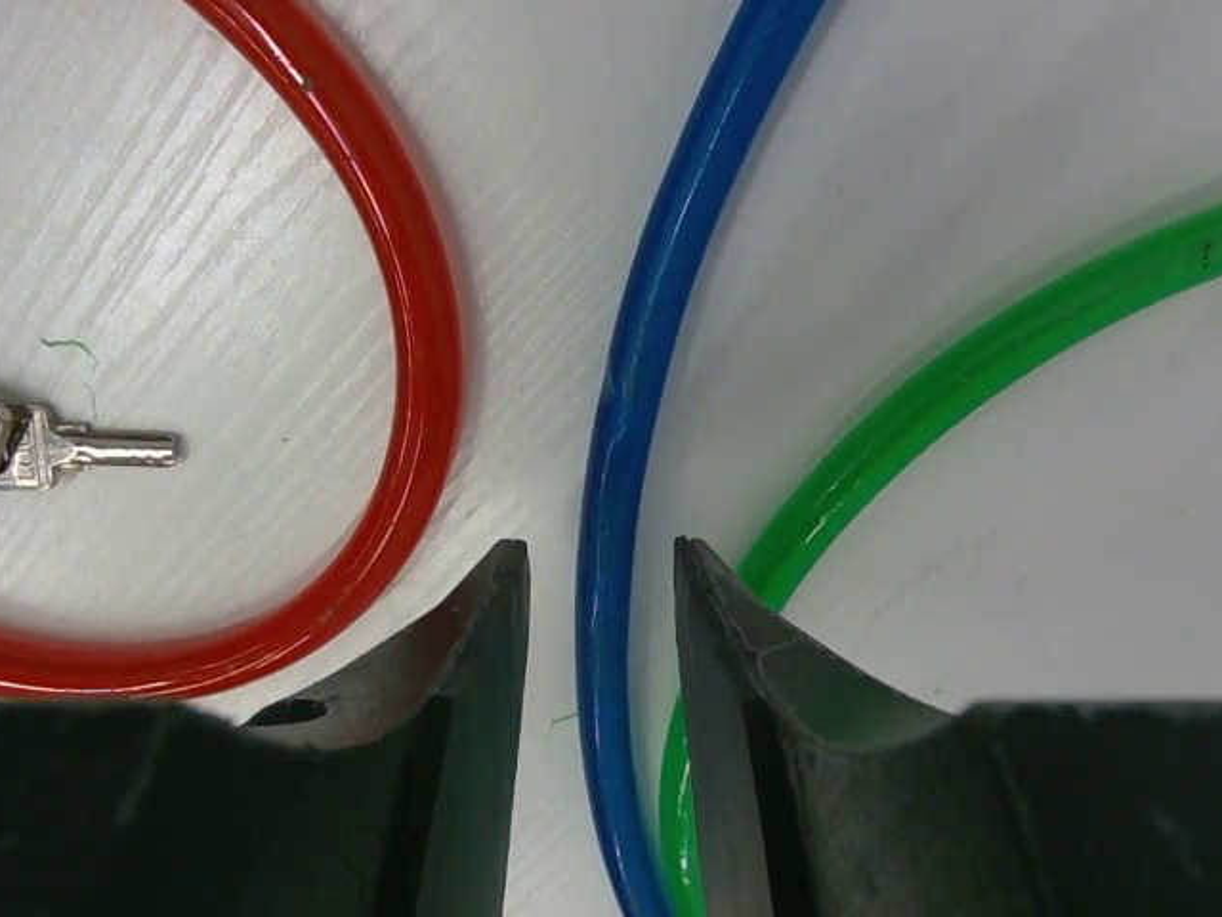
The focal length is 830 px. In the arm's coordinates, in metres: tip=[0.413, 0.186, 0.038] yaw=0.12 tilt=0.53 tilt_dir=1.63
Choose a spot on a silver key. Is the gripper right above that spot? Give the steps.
Silver key: pixel (56, 447)
Going straight down, the gripper lands at: (598, 505)
Error right in the image ≈ -0.111 m
Error up in the image ≈ 0.011 m
Image right, in the arm's axes = (cos(yaw), sin(yaw)) = (cos(0.12), sin(0.12)) = (0.993, 0.120)
Image up, in the arm's axes = (-sin(yaw), cos(yaw)) = (-0.120, 0.993)
Move = error right × image right + error up × image up = -0.111 × (0.993, 0.120) + 0.011 × (-0.120, 0.993) = (-0.112, -0.002) m
Goal = tip + move = (0.413, 0.186) + (-0.112, -0.002) = (0.301, 0.184) m
Distance to move = √((-0.112)² + (-0.002)²) = 0.112 m
Lined up (within 0.02 m)? 0.112 ≥ 0.02, so no
